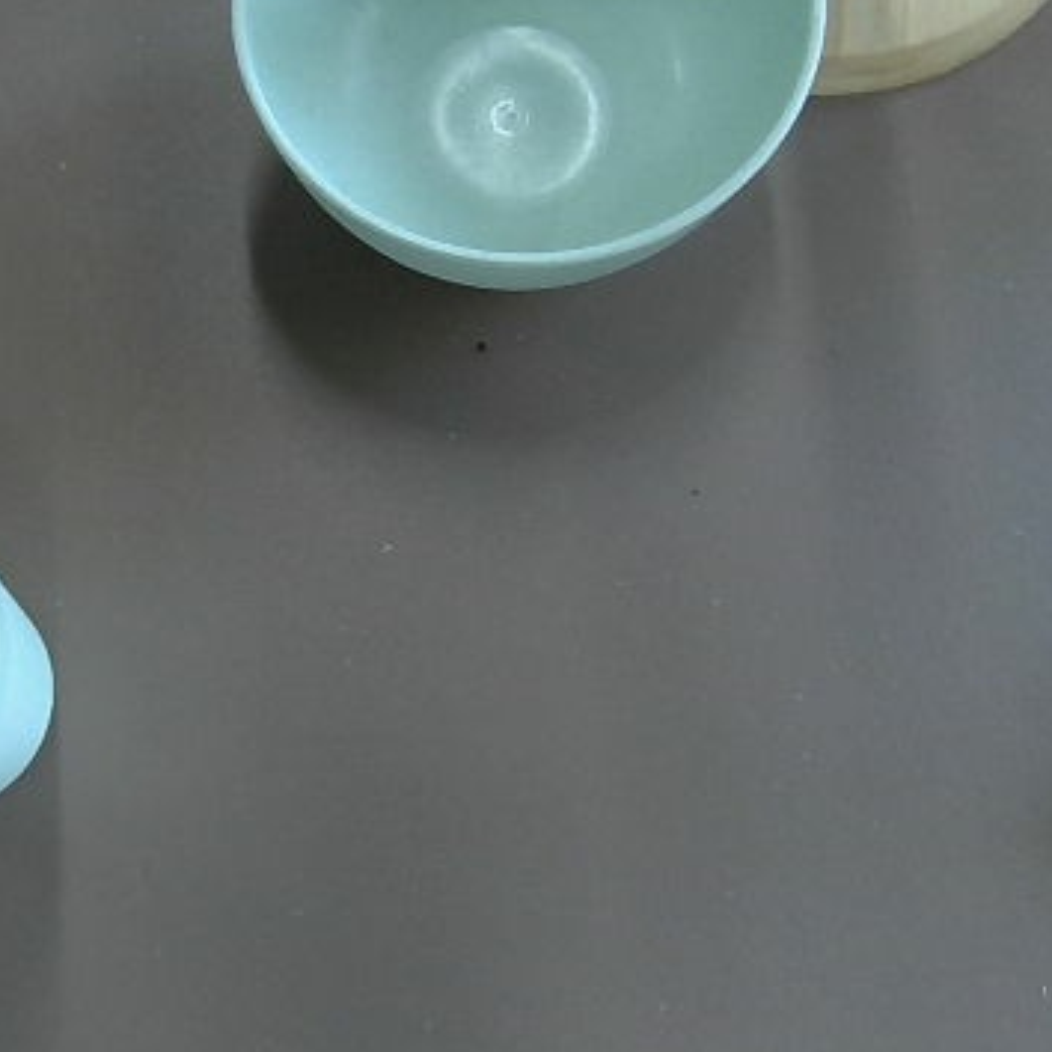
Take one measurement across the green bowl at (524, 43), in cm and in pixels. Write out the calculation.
Physical span: about 13.0 cm
Opposite edges: (239, 54), (818, 54)
Span in pixels = 818 - 239 = 579 px
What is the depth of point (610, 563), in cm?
34.1
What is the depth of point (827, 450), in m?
0.344
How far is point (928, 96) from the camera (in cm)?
36.4
